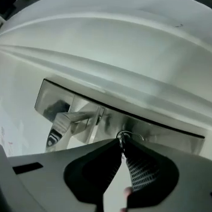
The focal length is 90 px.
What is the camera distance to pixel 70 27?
0.12 m

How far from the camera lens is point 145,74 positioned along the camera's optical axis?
0.323 feet

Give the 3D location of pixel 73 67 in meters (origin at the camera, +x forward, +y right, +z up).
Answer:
(0.131, -0.051, 0.057)

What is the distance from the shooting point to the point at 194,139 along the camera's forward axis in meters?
0.10

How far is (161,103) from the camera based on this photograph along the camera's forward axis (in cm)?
10.1

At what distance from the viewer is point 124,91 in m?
0.11

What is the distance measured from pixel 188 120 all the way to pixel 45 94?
0.26m

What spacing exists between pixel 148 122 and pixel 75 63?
14.5cm

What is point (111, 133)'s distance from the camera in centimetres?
13.7

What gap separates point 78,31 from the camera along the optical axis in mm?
115

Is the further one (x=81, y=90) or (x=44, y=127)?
(x=44, y=127)

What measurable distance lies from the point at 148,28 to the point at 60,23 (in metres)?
0.16

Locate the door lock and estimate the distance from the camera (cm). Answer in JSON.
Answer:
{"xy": [171, 127], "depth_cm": 11.5}

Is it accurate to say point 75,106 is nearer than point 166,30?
No

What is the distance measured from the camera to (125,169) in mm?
139

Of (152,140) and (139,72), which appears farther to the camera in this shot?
(152,140)

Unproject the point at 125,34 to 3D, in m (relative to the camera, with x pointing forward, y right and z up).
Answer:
(0.093, 0.023, 0.093)

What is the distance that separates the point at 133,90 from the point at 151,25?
0.09m
